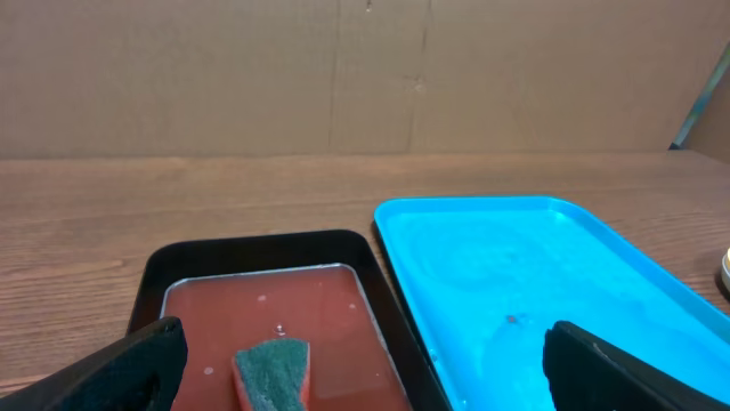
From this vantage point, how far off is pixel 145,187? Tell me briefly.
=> The distance from the camera to pixel 145,187 is 47.5 centimetres.
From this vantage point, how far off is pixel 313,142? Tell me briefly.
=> The distance from the camera to pixel 313,142 is 61.7 centimetres.
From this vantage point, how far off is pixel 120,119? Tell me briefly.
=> The distance from the camera to pixel 120,119 is 52.3 centimetres.
